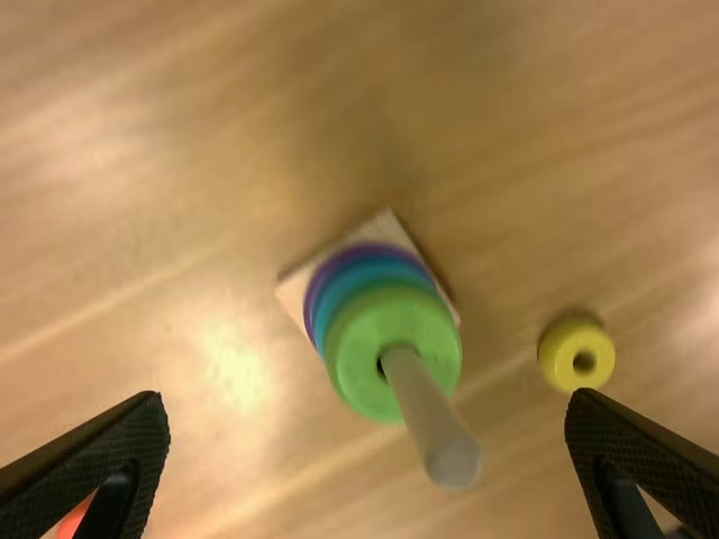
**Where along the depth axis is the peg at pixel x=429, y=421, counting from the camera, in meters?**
0.112 meters

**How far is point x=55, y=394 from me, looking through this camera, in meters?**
0.269 meters

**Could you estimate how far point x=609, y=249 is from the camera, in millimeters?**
299 millimeters

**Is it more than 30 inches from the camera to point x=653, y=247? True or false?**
False

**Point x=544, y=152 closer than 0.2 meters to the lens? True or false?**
False

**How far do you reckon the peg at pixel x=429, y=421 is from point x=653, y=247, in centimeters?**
27.0 centimeters

